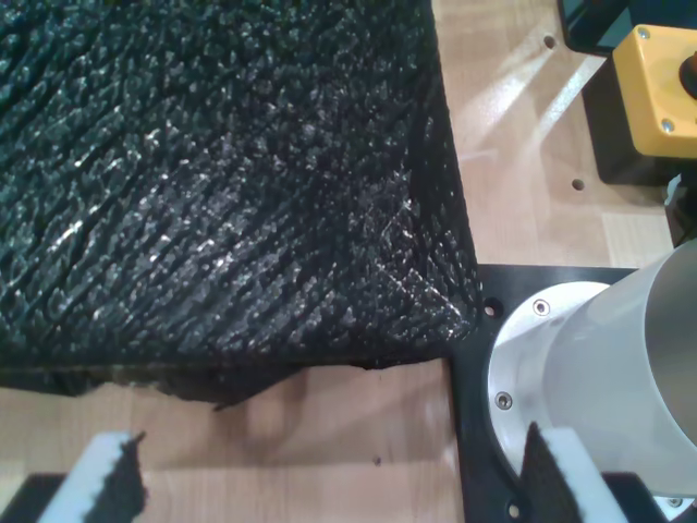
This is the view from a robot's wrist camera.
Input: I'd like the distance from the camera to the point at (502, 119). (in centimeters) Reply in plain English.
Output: The point at (502, 119) lies at roughly 39.8 centimeters from the camera.
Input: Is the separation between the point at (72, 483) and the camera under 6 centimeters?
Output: no
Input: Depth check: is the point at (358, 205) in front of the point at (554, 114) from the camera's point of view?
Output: yes
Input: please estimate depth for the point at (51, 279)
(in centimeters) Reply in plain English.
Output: The z-distance from the camera to the point at (51, 279) is 21.2 centimeters.
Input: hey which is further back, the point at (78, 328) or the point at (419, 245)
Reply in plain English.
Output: As for the point at (78, 328) and the point at (419, 245), the farther away is the point at (419, 245).
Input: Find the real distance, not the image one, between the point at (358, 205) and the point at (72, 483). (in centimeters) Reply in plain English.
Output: The segment joining the point at (358, 205) and the point at (72, 483) has a length of 16.0 centimeters.
